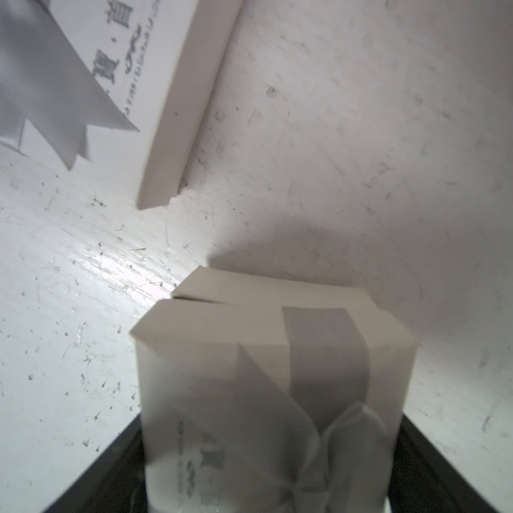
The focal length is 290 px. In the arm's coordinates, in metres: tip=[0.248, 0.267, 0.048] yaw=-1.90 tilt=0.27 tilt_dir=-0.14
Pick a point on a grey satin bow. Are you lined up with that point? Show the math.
Grey satin bow: pixel (23, 72)
Where the gripper would land: (272, 417)
Gap right in the image ≈ -0.065 m
Gap up in the image ≈ 0.096 m
Image right, in the arm's axes = (cos(yaw), sin(yaw)) = (cos(-1.90), sin(-1.90)) = (-0.323, -0.946)
Image up, in the arm's axes = (-sin(yaw), cos(yaw)) = (0.946, -0.323)
Move = gap right × image right + gap up × image up = -0.065 × (-0.323, -0.946) + 0.096 × (0.946, -0.323) = (0.112, 0.030) m
New position = tip + move = (0.248, 0.267) + (0.112, 0.030) = (0.360, 0.297) m
Length of the move = √(0.112² + 0.030²) = 0.116 m
Lined up (within 0.02 m)? 0.116 ≥ 0.02, so no
